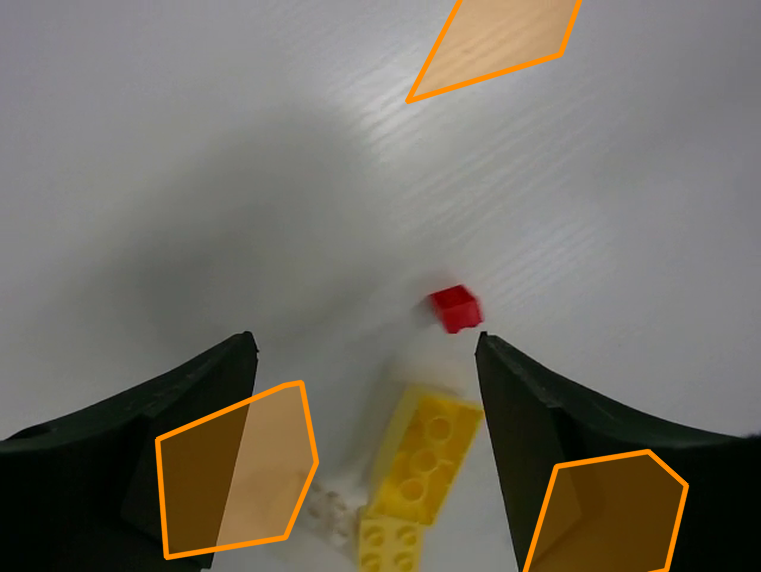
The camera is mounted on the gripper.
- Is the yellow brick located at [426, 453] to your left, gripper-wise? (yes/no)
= no
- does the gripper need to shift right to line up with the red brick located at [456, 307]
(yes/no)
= yes
